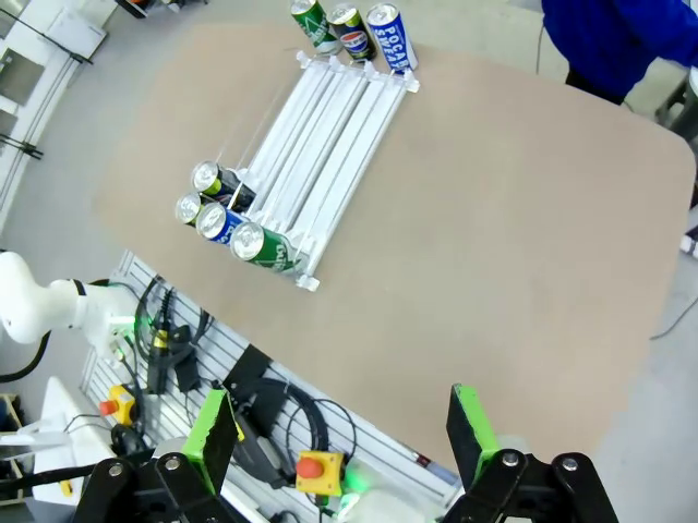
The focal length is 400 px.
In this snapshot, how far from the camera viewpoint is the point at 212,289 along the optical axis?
0.674 metres

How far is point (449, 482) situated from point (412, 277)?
1.202 feet

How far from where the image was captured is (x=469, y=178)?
544 millimetres

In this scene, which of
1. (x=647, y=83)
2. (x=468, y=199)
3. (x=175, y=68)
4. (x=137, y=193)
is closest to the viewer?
(x=468, y=199)

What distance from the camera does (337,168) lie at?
61.7 centimetres

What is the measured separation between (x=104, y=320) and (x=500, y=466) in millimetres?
972

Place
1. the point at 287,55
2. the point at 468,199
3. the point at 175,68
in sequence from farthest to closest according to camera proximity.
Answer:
the point at 175,68
the point at 287,55
the point at 468,199

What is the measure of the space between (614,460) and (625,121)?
121.6 cm

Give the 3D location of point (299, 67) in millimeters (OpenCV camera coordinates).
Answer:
(-99, -397, 697)

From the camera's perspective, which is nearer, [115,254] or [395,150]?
[395,150]

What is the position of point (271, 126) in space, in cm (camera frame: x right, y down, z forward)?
(-14.6, -26.6, 68.9)

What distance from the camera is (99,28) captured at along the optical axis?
268.0 centimetres

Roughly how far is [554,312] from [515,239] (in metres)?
0.113

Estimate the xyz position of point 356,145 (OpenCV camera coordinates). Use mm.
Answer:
(9, -201, 613)

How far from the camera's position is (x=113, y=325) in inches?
33.12

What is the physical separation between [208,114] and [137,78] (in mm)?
2322

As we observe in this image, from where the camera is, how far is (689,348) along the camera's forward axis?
1.049 meters

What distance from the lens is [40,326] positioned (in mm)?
623

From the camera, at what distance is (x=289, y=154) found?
0.654 m

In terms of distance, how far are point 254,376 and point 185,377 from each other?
191mm

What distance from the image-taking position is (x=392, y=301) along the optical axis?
55.5cm

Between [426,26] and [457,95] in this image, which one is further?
[426,26]
